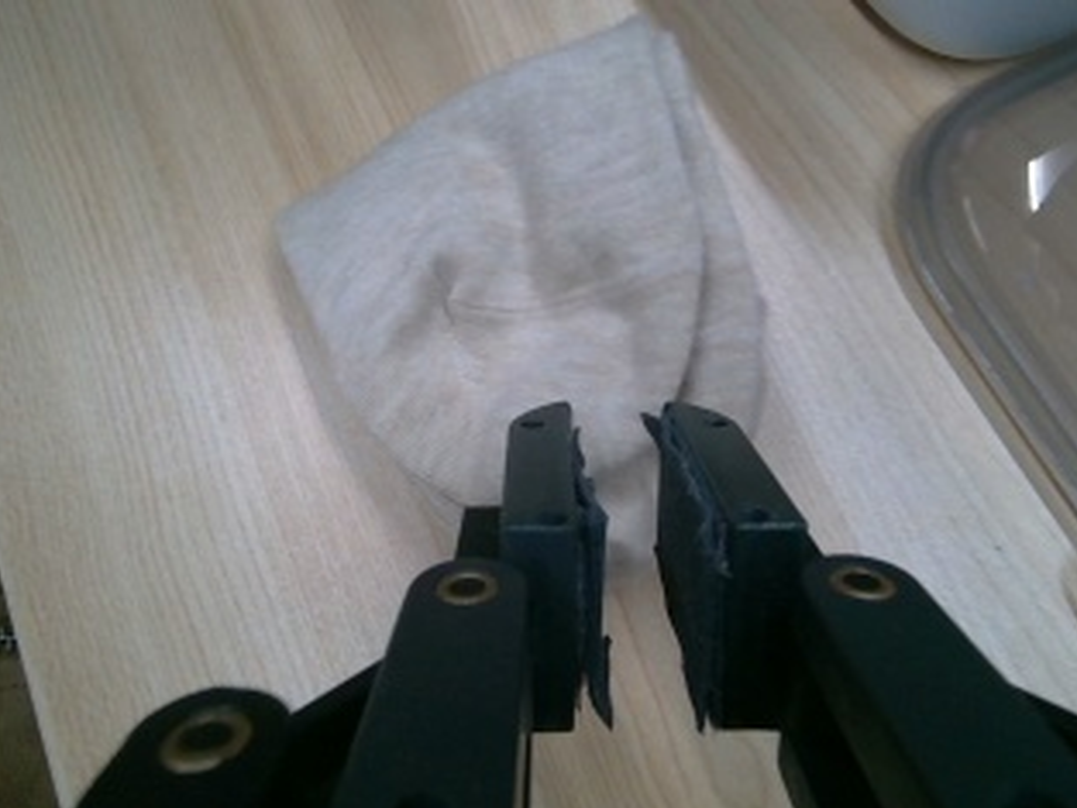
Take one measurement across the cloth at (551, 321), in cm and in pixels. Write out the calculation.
True size ~ 8.9 cm
Edge pixels: (458, 96), (642, 541)
Apparent size = sqrt((642 - 458)**2 + (541 - 96)**2) = 482 px
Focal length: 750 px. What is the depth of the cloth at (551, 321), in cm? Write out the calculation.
Distance from the camera = focal length * true size / apparent size = 750 * 8.9 / 482 = 13.8 cm
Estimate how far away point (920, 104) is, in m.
0.173
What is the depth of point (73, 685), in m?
0.144
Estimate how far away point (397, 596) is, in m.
0.147
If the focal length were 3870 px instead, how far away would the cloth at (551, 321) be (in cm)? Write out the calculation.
Distance from the camera = focal length * true size / apparent size = 3870 * 8.9 / 482 = 71.5 cm
